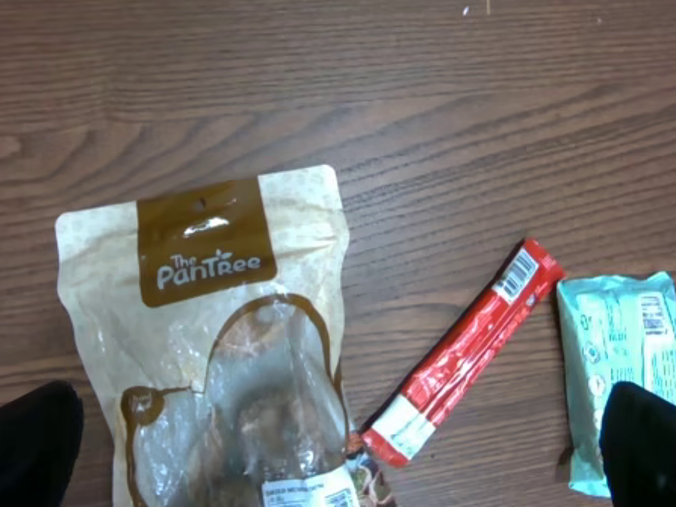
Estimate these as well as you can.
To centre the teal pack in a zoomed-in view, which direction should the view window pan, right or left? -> right
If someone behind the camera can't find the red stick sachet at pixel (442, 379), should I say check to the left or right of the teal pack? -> left
